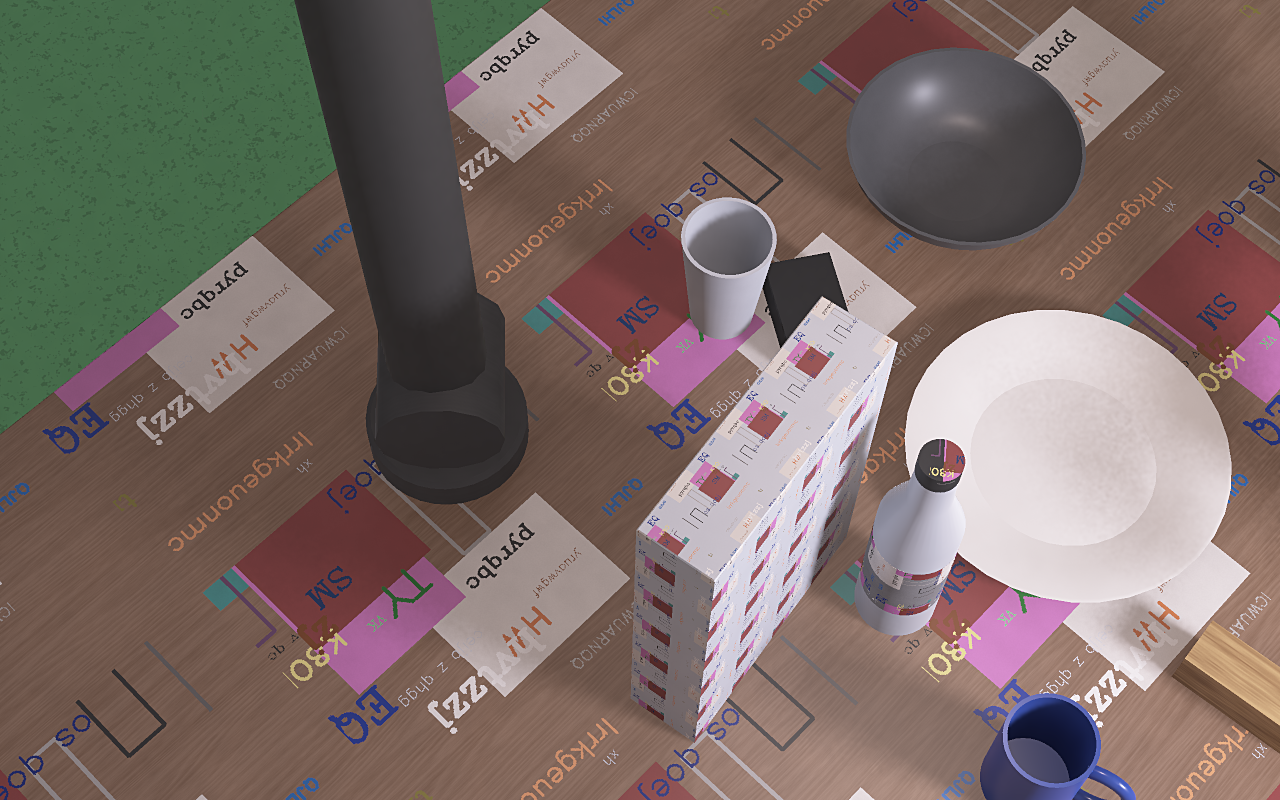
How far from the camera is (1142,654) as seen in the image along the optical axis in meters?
1.448

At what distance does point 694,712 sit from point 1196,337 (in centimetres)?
52.7

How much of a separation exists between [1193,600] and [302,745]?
0.657 m

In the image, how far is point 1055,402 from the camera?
60.59 inches

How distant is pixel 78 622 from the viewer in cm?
144.7

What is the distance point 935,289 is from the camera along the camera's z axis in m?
1.590

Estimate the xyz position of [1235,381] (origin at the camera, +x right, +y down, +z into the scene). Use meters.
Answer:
(0.465, -0.014, 1.555)

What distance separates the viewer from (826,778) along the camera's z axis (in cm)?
140.1

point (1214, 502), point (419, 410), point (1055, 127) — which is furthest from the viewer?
point (1055, 127)

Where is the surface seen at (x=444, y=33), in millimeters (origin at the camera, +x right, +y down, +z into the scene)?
(-265, -497, 2698)

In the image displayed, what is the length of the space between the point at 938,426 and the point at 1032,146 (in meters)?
0.274

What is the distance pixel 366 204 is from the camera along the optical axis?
1182 millimetres

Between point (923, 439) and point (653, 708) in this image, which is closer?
point (653, 708)

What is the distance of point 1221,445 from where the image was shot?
1.506 m

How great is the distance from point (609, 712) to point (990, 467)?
34.8 centimetres

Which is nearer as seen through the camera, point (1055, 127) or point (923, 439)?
point (923, 439)

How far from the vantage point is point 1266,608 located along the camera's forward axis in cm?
146.6

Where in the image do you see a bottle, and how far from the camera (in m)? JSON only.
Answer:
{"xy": [913, 543], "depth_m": 1.320}

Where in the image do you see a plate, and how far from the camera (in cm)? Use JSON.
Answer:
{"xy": [1075, 454], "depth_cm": 151.8}
